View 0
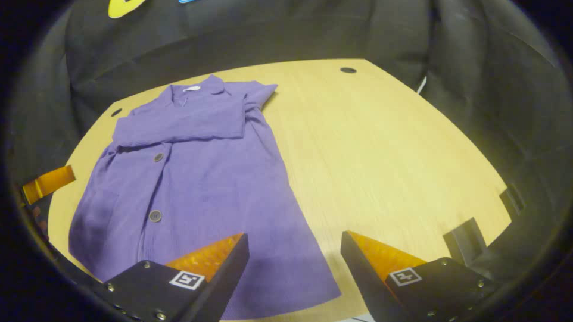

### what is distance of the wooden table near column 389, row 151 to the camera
27.3 centimeters

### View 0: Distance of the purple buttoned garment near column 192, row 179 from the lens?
24.9 centimeters

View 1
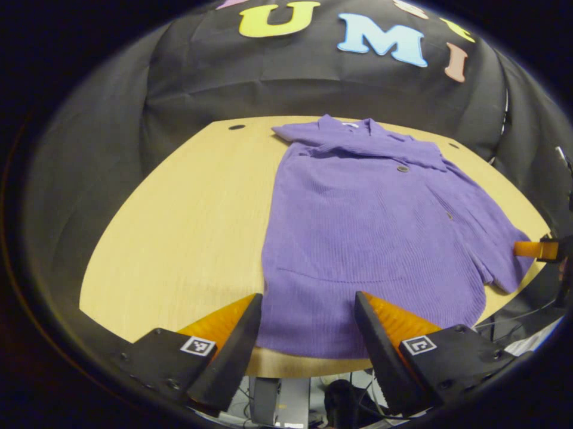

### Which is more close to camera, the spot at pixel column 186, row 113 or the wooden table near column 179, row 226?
The wooden table near column 179, row 226

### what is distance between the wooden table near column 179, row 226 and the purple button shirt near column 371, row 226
25.6 centimeters

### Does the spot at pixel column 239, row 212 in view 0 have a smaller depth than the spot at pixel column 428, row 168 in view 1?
Yes

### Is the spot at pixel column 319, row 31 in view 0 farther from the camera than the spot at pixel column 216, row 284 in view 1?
Yes

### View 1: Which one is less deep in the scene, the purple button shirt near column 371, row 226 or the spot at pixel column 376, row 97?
The purple button shirt near column 371, row 226

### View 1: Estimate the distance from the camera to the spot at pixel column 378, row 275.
16.7 centimeters

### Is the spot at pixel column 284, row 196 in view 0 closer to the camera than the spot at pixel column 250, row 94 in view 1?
Yes

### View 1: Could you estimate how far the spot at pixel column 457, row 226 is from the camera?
20.2 centimeters

